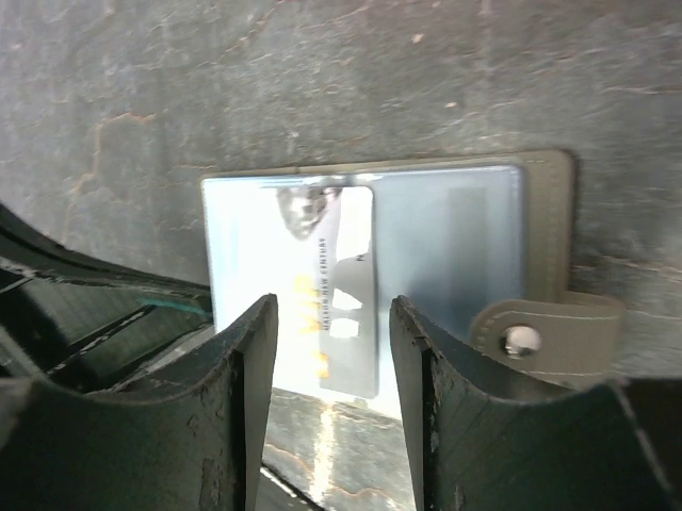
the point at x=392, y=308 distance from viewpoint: 14.6 centimeters
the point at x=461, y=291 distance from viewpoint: 14.3 centimeters
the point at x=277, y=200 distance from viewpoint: 17.3 centimeters
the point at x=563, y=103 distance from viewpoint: 11.7 centimeters
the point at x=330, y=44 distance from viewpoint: 16.1 centimeters
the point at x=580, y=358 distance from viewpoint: 12.3 centimeters
